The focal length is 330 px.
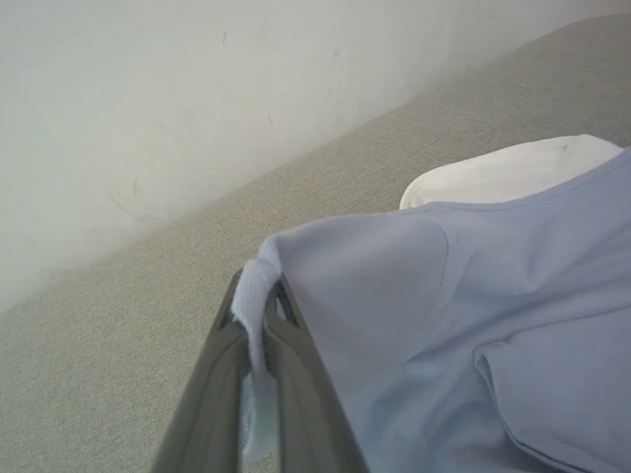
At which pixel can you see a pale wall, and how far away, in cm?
(43, 96), 34.2 cm

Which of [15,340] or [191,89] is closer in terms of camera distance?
[15,340]

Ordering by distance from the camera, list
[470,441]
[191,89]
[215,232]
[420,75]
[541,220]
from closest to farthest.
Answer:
[470,441]
[541,220]
[215,232]
[191,89]
[420,75]

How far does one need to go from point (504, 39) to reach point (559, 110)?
38.0 centimetres

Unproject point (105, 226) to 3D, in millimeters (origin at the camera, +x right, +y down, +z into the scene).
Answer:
(-327, -17, 475)

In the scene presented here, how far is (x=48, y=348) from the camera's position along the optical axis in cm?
26.9

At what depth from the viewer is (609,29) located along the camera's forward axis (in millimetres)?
501

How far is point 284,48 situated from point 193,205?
10.70 inches

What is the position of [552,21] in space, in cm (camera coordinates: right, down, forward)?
(46.3, -42.3, 69.6)

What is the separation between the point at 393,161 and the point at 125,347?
1.038 feet

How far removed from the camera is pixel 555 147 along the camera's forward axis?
0.319 meters

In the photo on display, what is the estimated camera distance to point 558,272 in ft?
0.767

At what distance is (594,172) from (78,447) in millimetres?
452

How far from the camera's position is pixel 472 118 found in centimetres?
39.1

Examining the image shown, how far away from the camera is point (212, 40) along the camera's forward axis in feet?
1.329

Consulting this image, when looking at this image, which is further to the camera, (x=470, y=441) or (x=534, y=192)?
(x=534, y=192)

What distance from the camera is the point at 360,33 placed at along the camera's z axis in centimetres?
50.3

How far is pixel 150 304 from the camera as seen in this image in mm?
283
